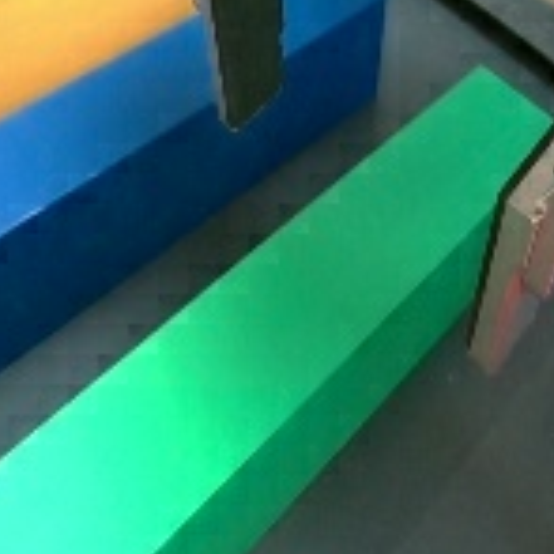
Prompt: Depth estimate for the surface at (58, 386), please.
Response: ~188 mm

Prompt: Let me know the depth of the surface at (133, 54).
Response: ~213 mm

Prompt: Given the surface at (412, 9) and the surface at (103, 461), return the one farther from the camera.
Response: the surface at (412, 9)

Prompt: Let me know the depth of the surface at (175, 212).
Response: ~211 mm

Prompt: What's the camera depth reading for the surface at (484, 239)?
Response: ~181 mm

